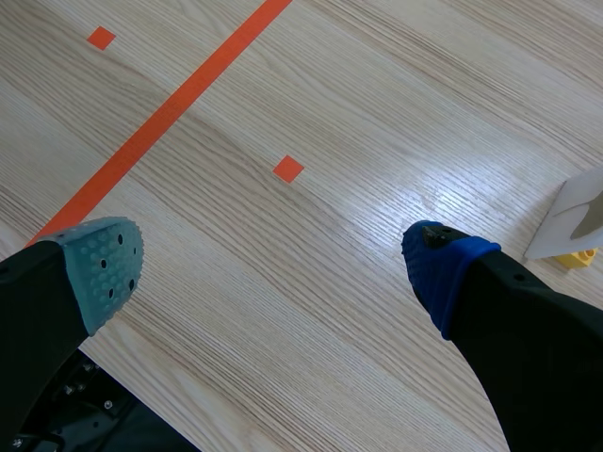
What's the z-distance of pixel column 280, row 114 from the camera?
Answer: 34 cm
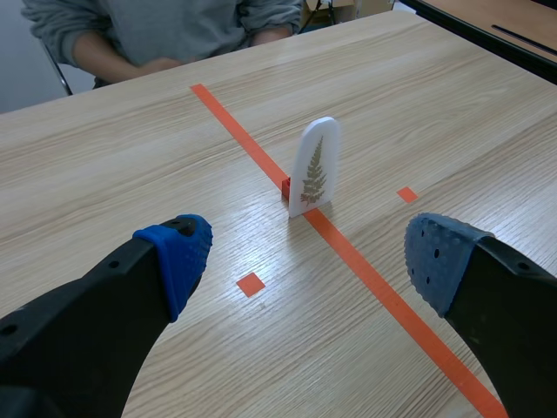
What's the z-distance of pixel column 280, row 201 from the camera?
Answer: 37 cm
